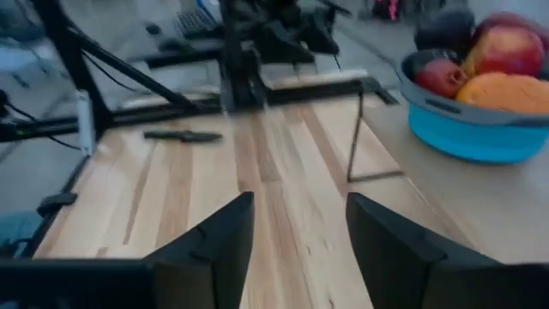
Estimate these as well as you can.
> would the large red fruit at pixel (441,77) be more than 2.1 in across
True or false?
false
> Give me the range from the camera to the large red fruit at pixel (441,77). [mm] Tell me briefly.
The depth of the large red fruit at pixel (441,77) is 278 mm.
